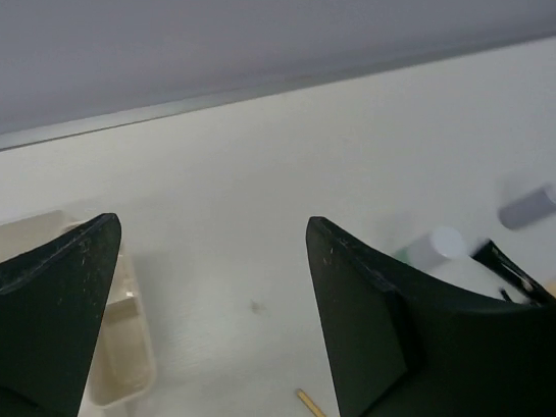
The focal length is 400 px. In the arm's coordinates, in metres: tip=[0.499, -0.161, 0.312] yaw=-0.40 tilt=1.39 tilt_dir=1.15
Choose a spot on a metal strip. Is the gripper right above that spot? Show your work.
Metal strip: at (212, 100)
Spot straight below the gripper: (196, 334)
Gap right in the picture ≈ 0.011 m
Gap up in the picture ≈ 0.299 m
Picture right, in the arm's axes = (cos(yaw), sin(yaw)) = (cos(-0.40), sin(-0.40)) = (0.921, -0.389)
Picture up, in the arm's axes = (-sin(yaw), cos(yaw)) = (0.389, 0.921)
Move = gap right · picture right + gap up · picture up = 0.011 · (0.921, -0.389) + 0.299 · (0.389, 0.921) = (0.126, 0.271) m
New position = tip + move = (0.499, -0.161) + (0.126, 0.271) = (0.625, 0.110) m
Length of the move = √(0.126² + 0.271²) = 0.299 m
Lined up (within 0.02 m)? 0.299 ≥ 0.02, so no
